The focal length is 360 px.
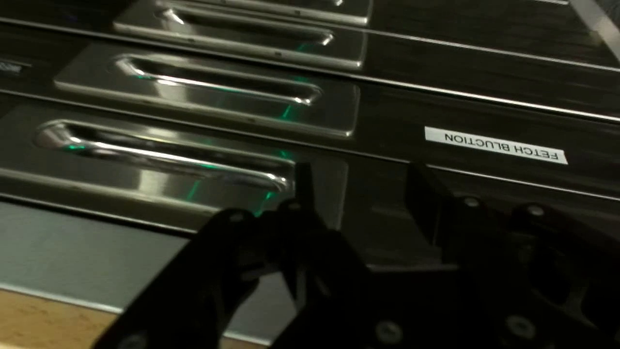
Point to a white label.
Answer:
[494,145]

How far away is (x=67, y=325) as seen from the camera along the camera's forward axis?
15.2 centimetres

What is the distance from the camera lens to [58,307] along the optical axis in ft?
0.506

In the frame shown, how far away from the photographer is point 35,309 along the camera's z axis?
0.504ft
